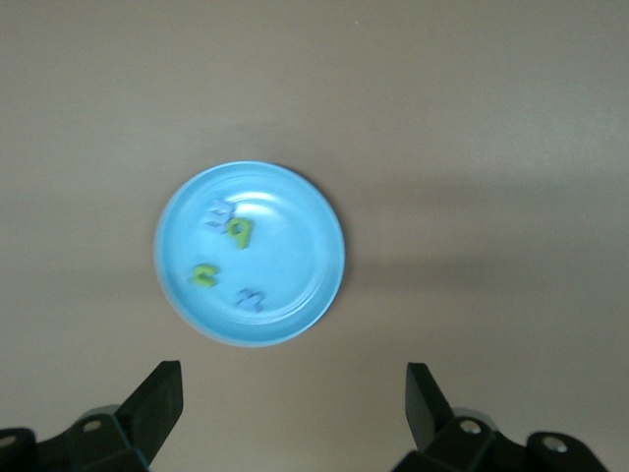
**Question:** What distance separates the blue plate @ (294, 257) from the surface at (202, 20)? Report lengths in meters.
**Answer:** 0.263 meters or so.

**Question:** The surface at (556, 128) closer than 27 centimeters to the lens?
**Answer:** No

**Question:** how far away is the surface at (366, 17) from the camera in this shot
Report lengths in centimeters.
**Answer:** Maybe 38.0 centimeters.

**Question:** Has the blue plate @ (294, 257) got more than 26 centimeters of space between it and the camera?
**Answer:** Yes

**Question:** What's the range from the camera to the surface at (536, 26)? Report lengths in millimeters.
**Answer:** It's 375 millimeters away.

